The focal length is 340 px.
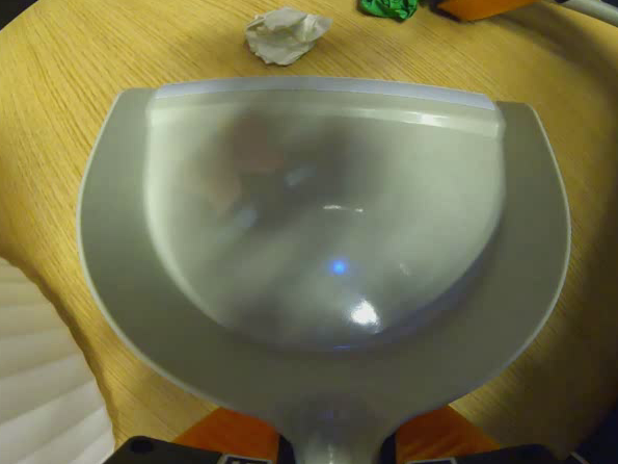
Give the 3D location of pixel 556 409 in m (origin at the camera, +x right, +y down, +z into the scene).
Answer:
(0.231, 0.192, 0.201)

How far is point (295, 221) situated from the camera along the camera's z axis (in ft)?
0.521

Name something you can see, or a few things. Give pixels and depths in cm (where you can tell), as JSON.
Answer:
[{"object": "grey dustpan", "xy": [323, 213], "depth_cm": 15.9}, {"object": "crumpled white paper ball", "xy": [285, 34]}, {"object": "wooden table", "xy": [11, 130]}]

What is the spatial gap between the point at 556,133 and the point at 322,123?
0.219 metres

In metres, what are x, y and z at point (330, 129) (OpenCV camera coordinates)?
(0.010, -0.056, 0.152)

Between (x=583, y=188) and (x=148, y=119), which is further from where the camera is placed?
(x=583, y=188)

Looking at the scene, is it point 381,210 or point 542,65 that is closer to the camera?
point 381,210

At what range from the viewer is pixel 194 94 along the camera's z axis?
147 millimetres

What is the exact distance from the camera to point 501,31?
8.72 inches

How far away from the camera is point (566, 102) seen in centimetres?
21.7

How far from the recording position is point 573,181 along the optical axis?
0.211 metres

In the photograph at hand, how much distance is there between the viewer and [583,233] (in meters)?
0.209

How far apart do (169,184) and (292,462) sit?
146 mm

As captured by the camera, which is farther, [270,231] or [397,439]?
[270,231]

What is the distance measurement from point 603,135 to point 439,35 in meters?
0.200

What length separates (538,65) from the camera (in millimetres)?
219

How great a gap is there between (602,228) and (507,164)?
17.7cm

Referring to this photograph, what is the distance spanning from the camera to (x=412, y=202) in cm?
15.5
